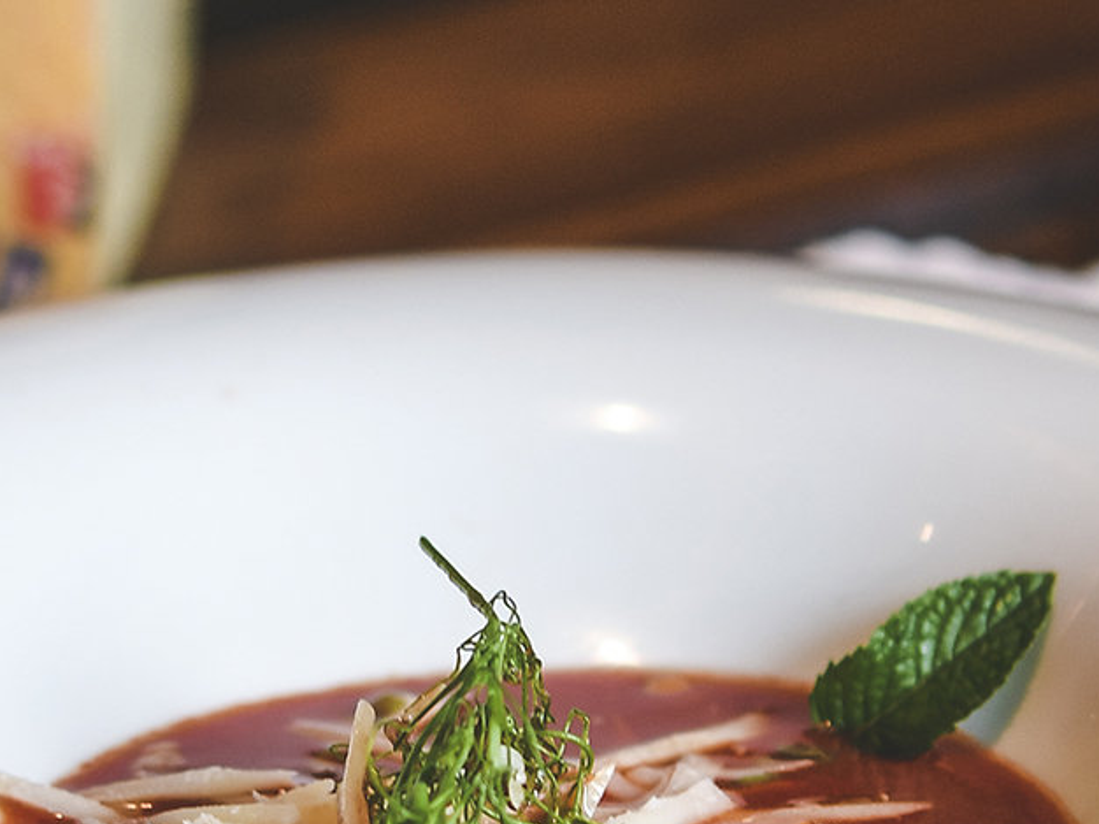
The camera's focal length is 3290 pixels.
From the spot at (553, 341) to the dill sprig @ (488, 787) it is 0.13 m.
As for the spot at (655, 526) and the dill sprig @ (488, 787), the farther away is the spot at (655, 526).
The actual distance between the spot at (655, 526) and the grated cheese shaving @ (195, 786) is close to 0.10 m.
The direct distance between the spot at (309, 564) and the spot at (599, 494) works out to 0.05 m.
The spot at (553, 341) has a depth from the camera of 0.53 m.
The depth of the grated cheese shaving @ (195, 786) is 0.46 m.
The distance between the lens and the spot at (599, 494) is 0.53 m.
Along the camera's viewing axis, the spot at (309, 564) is 0.52 m out.
